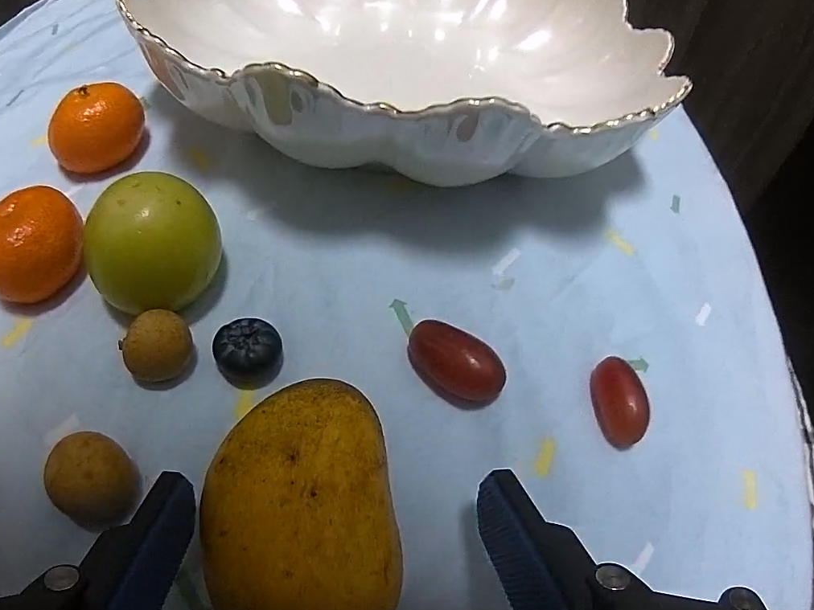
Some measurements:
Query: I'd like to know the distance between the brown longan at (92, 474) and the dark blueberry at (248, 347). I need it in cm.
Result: around 6.0 centimetres
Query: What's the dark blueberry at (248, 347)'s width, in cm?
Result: around 2.1 centimetres
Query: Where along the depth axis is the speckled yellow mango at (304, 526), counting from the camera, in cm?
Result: around 10.2 centimetres
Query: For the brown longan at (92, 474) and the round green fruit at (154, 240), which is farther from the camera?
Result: the round green fruit
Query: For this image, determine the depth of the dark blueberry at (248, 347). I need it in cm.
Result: around 15.1 centimetres
